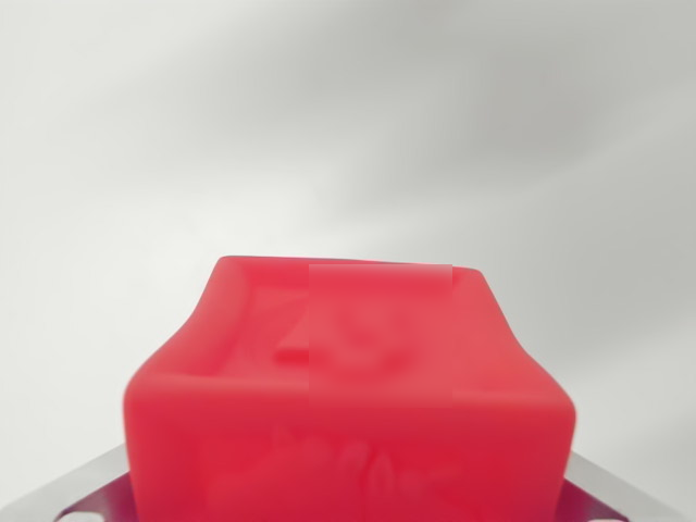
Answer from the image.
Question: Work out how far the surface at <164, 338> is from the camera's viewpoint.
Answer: about 277 millimeters

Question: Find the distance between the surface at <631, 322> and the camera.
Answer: about 270 millimeters

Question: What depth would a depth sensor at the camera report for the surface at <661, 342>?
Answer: about 273 millimeters

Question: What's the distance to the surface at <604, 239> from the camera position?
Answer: about 258 millimeters

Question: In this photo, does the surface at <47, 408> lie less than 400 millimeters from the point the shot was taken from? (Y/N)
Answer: Y

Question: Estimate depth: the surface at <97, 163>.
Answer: about 252 millimeters

